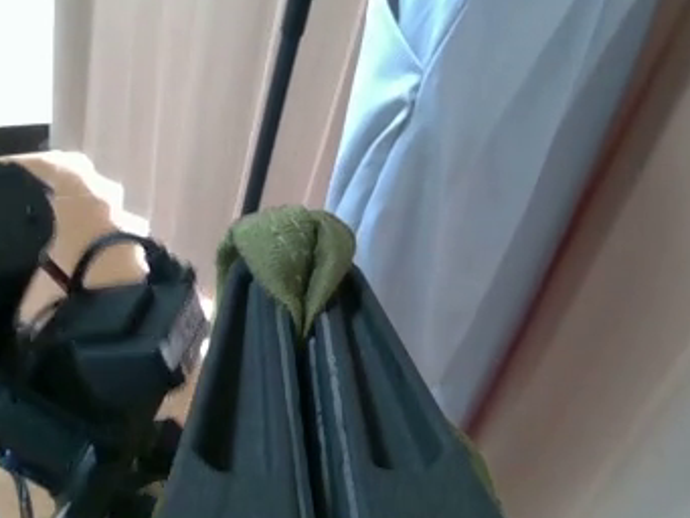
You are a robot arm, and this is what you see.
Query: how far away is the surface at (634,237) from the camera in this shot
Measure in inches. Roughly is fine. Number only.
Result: 27
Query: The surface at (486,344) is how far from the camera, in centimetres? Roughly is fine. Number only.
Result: 82
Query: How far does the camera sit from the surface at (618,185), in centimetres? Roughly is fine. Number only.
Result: 69
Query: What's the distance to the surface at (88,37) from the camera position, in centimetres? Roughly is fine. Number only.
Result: 136
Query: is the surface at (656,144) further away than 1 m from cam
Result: no
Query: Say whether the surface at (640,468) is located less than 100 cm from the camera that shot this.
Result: yes
